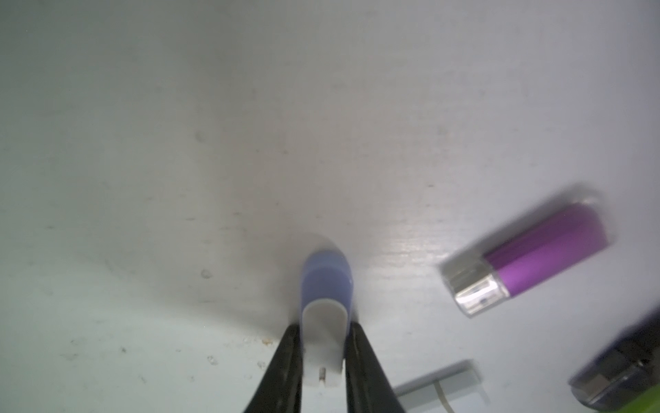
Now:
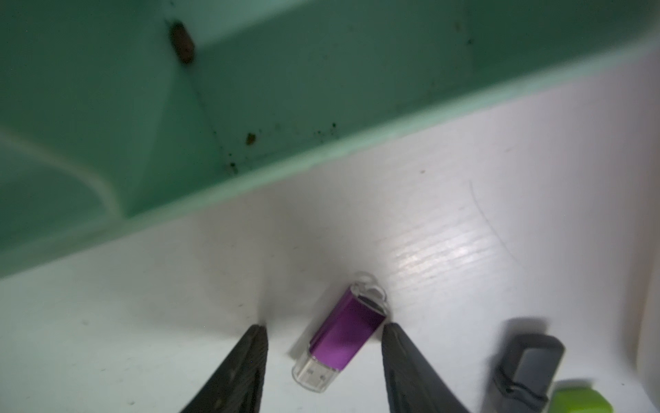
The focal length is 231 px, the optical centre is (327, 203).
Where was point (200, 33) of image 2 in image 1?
out of view
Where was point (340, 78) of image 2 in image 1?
out of view
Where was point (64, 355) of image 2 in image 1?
[135, 175]
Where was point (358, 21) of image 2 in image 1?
out of view
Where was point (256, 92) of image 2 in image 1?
out of view
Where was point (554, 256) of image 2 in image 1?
out of view
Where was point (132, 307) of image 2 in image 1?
[283, 134]
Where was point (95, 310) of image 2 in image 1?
[222, 118]
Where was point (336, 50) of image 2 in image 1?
out of view
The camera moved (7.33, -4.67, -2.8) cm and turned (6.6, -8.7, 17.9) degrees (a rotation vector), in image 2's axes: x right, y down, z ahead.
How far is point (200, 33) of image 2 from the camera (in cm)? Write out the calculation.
Match in image 1: out of view, so can't triangulate
Estimated depth ≈ 6.3 cm
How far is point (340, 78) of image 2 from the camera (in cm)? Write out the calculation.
Match in image 1: out of view, so can't triangulate
Estimated depth ≈ 6.5 cm
